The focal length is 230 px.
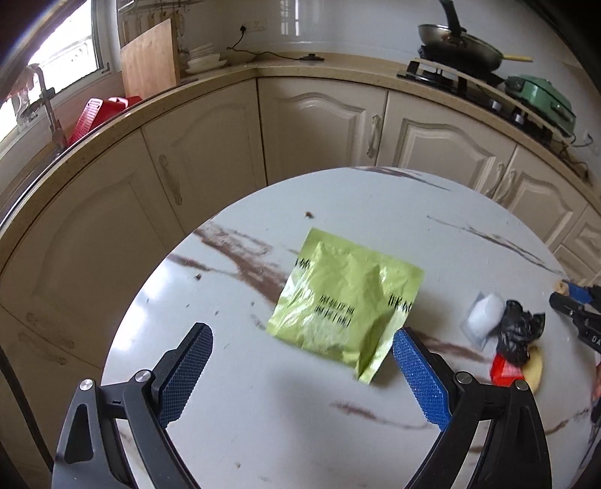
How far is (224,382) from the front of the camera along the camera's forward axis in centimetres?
14.4

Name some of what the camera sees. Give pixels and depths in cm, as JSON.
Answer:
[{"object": "crumpled lime-green foil packet", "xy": [345, 304], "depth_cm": 13.7}, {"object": "round white marble-veined worktop", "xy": [300, 433], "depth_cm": 12.3}]

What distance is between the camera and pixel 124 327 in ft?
0.542

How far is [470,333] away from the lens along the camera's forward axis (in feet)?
0.512

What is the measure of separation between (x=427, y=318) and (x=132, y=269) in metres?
0.616

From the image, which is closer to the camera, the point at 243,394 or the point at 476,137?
the point at 243,394

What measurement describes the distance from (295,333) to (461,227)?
224 mm

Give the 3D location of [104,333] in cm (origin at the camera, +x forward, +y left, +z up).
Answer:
(43.8, 50.0, -16.4)

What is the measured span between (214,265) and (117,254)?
0.420 meters

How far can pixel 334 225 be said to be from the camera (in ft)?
0.742

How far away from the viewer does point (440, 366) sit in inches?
2.98

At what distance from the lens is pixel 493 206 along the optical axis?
25.6cm

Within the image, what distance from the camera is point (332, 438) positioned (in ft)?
0.397

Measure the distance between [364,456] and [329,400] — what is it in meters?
0.047

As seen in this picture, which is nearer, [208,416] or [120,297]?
[208,416]

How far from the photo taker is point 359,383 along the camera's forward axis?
0.142 meters

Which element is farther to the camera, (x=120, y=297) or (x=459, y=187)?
(x=120, y=297)

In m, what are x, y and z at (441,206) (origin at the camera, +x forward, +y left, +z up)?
(0.247, -0.172, 0.076)
